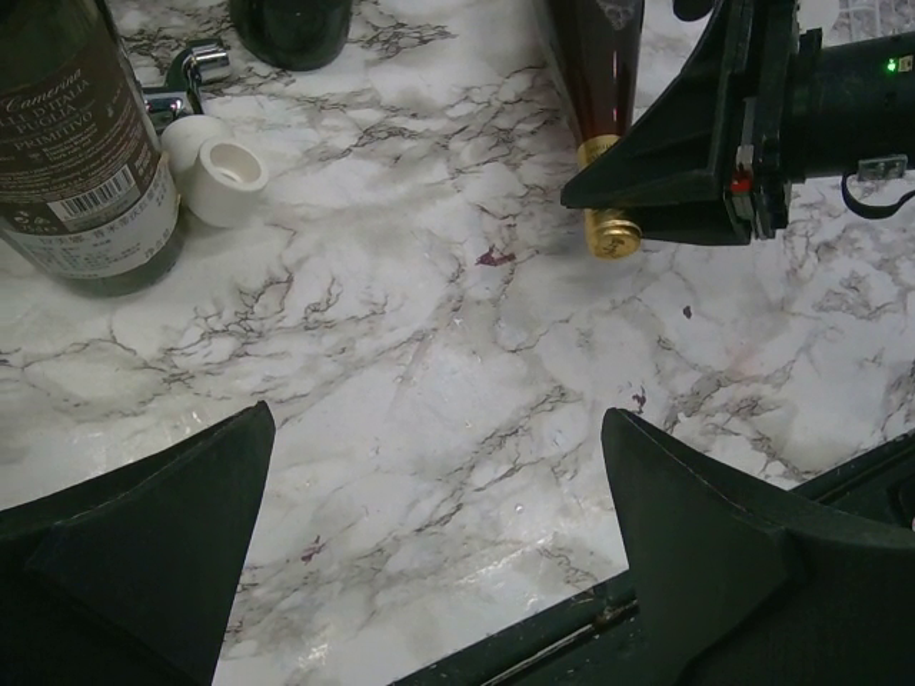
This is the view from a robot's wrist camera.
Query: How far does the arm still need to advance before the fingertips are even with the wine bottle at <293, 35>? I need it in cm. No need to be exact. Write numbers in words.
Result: Twenty-seven centimetres
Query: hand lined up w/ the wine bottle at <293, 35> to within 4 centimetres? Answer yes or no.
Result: No
